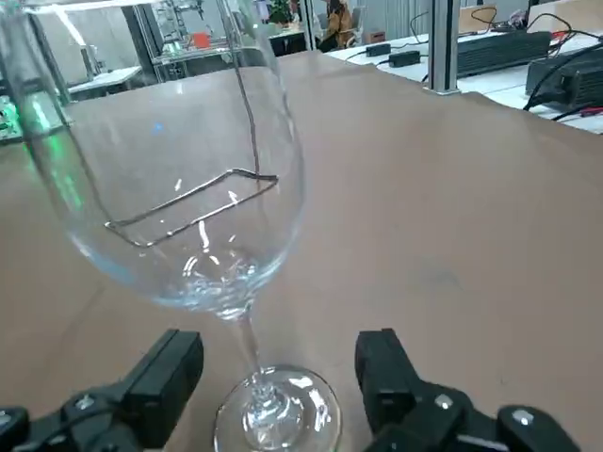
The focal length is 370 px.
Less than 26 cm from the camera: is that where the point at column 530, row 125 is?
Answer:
nope
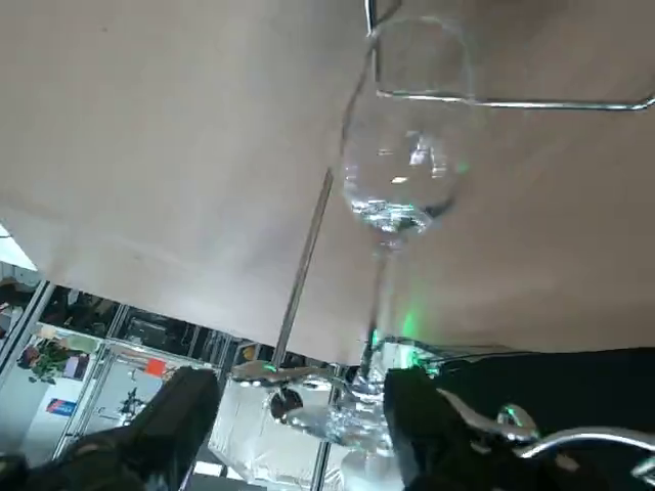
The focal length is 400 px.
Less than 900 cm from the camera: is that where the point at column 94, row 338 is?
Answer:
yep
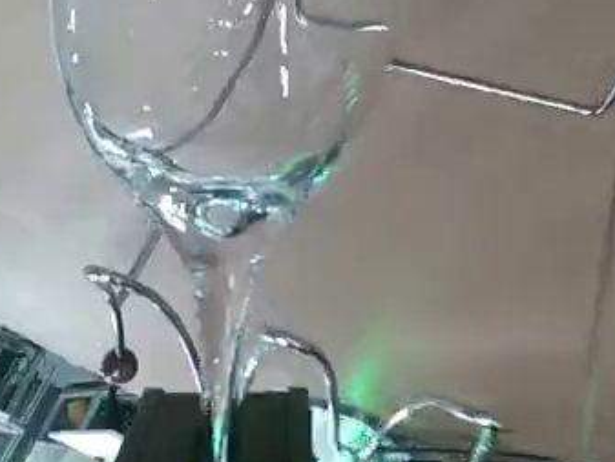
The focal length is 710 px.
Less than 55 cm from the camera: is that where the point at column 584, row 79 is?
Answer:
yep
